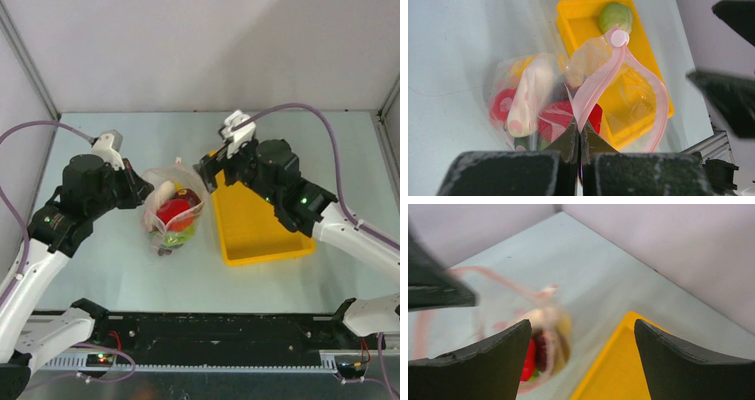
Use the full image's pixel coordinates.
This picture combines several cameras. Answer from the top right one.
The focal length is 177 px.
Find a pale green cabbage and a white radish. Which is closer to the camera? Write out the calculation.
Pale green cabbage: pixel (615, 15), depth ≈ 45.1 cm
White radish: pixel (530, 96), depth ≈ 26.4 cm
Compare the depths: 26.4 < 45.1
Closer to the camera: white radish
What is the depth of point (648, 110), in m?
0.54
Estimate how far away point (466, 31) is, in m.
0.36
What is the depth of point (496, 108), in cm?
32.1
